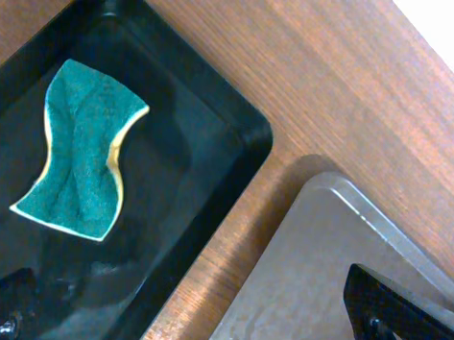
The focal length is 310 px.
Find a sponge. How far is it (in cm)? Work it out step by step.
Location: (72, 201)
Endpoints: (58, 230), (108, 75)
Size in the image = √((108 - 58)² + (230 - 75)²) = 163 px
Physical size ≈ 11.7 cm
Distance from the camera = focal length × physical size / size in the image = 310 × 11.7 / 163 = 22.3 cm
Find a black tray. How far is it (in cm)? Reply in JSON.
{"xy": [198, 144], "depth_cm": 28.4}
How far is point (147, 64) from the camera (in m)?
0.274
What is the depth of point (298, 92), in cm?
33.2
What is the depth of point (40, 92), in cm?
24.2
